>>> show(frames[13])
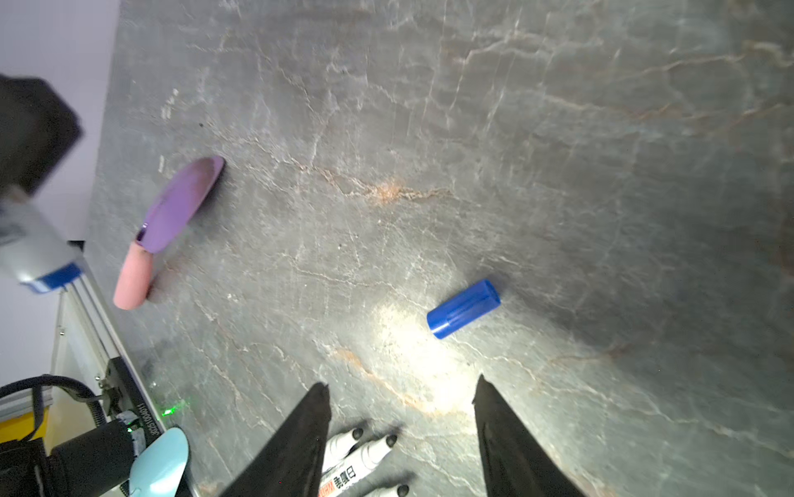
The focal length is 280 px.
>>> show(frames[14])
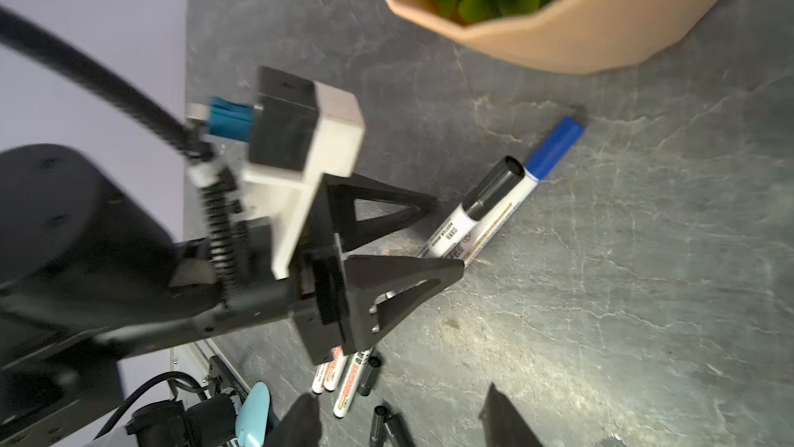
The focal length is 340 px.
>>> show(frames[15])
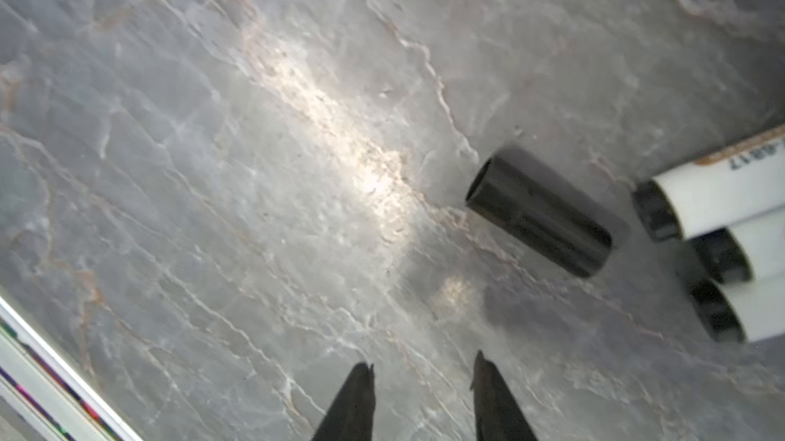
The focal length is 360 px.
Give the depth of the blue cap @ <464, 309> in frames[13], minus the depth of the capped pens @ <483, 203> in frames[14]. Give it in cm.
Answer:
-8.3 centimeters.
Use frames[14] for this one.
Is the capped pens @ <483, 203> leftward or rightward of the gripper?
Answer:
Right.
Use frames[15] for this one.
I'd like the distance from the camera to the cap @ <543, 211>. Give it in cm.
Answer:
9.0 centimeters.
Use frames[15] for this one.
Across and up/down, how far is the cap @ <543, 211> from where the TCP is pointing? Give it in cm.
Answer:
3.1 centimeters to the right / 4.0 centimeters up.
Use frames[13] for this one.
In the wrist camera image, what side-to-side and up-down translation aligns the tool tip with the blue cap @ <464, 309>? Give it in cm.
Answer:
3.0 centimeters to the right / 0.3 centimeters up.
